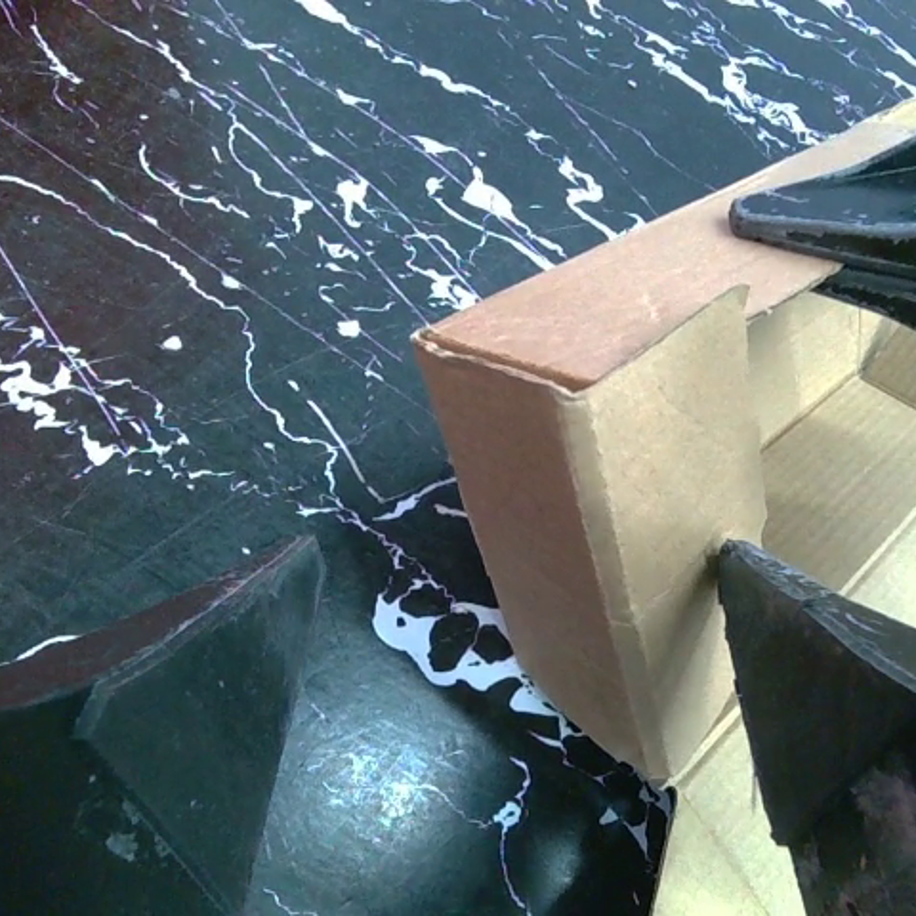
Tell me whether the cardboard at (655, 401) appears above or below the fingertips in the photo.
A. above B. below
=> A
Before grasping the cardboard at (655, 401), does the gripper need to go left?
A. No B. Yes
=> A
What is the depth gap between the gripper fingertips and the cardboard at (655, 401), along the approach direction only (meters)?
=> 0.005 meters.
